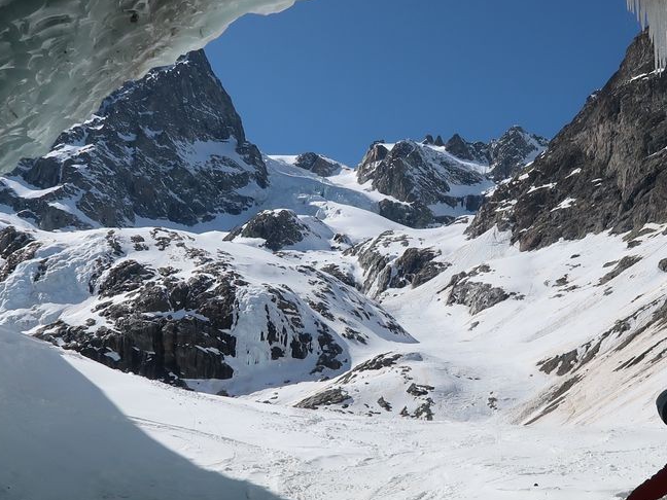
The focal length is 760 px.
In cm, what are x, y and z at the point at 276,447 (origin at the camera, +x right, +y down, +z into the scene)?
(-115, 432, 1662)

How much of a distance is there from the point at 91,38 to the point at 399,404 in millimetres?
55589

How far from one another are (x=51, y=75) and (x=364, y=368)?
210 feet

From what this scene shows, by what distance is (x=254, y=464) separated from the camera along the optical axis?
1468 cm

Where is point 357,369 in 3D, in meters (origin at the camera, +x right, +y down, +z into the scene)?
(2.65, 11.56, 72.24)

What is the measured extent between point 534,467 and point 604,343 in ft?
169

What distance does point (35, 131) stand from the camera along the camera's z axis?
427 inches

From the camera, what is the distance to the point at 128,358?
77.5 meters

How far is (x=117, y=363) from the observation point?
3031 inches

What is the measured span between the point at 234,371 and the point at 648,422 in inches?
2103

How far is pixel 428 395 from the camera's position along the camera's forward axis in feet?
207

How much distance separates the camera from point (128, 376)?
23.8m

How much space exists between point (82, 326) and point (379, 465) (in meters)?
68.6

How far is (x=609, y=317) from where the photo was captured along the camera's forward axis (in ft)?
235

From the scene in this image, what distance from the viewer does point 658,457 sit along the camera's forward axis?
497 inches

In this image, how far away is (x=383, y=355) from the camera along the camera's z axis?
75.7 meters

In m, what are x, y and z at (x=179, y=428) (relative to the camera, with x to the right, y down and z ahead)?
(-3.25, 3.99, 17.25)

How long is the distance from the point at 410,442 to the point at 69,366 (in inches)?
352
